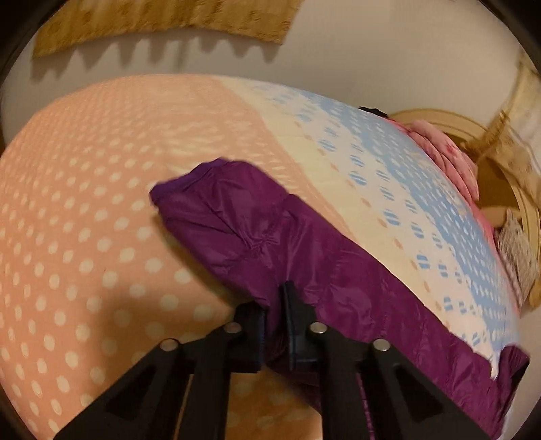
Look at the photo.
> Can you estimate how far the jacket at <256, 233> is from the spot at pixel <424, 251> in inches?
9.4
